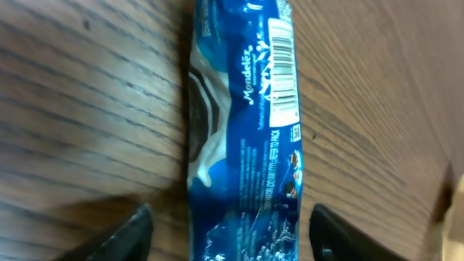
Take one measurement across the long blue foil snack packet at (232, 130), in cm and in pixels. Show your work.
Actual span ≈ 4.5 cm
Edge pixels: (189, 130), (301, 130)
Span in pixels = 301 - 189 = 112 px
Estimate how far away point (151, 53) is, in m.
0.10
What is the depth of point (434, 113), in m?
0.30
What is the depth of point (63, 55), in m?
0.08
